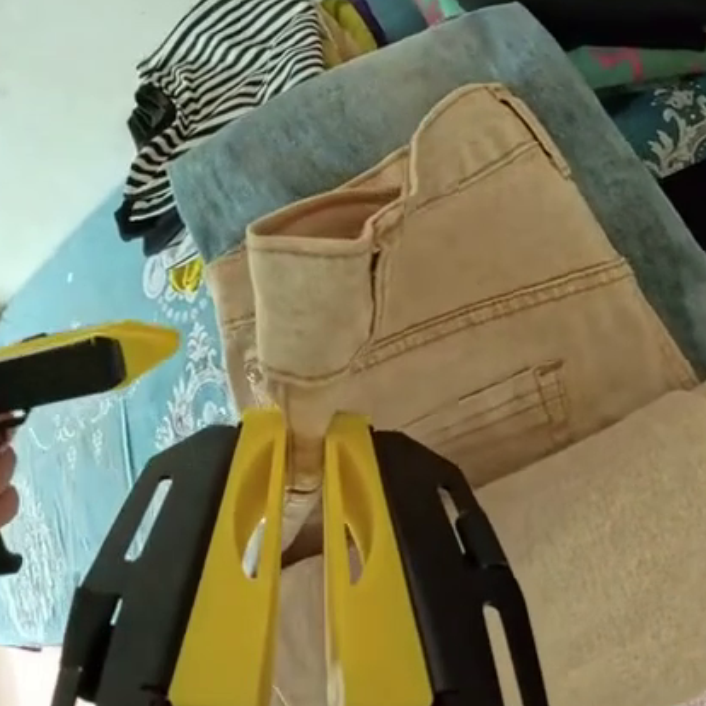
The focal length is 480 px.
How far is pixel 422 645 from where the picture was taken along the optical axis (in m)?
0.063

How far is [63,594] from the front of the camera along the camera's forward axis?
0.614 meters

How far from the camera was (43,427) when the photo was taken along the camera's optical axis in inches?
28.44

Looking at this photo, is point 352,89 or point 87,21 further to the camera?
point 87,21

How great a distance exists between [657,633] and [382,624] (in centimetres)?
14.1

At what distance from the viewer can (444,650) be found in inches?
2.45

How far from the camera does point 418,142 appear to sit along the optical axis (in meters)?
0.171

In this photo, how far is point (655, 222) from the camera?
16.5 cm

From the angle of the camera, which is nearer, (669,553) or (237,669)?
(237,669)

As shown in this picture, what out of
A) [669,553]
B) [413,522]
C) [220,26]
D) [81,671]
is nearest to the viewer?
[81,671]

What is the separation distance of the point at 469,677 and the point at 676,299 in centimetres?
16.6

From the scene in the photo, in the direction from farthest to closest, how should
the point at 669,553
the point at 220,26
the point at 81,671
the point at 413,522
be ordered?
1. the point at 220,26
2. the point at 669,553
3. the point at 413,522
4. the point at 81,671

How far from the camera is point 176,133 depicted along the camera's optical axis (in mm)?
396

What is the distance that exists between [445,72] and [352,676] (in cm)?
20.0

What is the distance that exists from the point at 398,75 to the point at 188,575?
0.191 meters

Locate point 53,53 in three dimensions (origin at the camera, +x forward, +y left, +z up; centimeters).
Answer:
(48.7, 36.5, 40.5)

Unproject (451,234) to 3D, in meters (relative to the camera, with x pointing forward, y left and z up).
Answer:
(0.179, -0.037, 0.045)

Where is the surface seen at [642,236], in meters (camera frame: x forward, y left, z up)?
(0.168, -0.111, 0.047)

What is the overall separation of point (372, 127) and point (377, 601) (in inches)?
6.74

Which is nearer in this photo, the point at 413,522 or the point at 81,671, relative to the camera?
the point at 81,671

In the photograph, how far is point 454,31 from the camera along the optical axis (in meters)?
0.174

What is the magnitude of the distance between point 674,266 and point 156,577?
0.196 meters

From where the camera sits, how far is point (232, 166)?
19.2cm
